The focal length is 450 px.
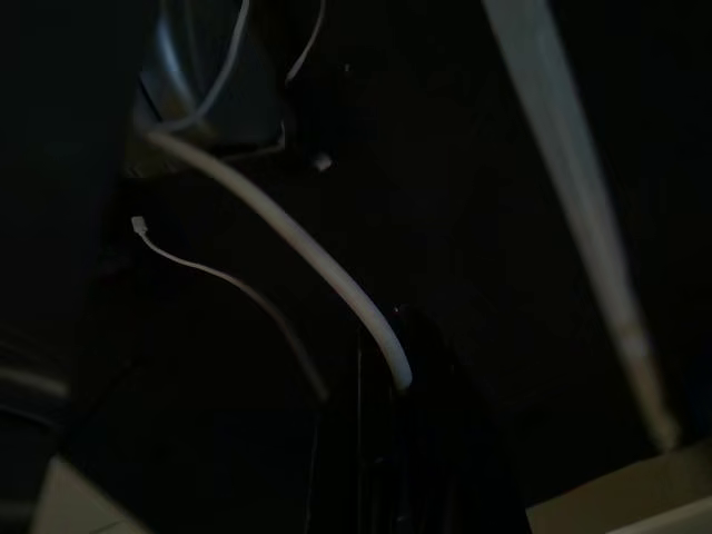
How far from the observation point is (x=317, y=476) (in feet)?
0.231

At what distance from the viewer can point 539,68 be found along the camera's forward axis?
555 mm

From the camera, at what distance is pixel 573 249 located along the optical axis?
2.076ft

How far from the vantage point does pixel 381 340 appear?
82 millimetres

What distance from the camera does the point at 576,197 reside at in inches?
23.88

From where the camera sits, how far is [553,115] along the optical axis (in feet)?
1.897

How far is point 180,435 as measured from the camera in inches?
31.64

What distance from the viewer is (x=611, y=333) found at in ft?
2.221
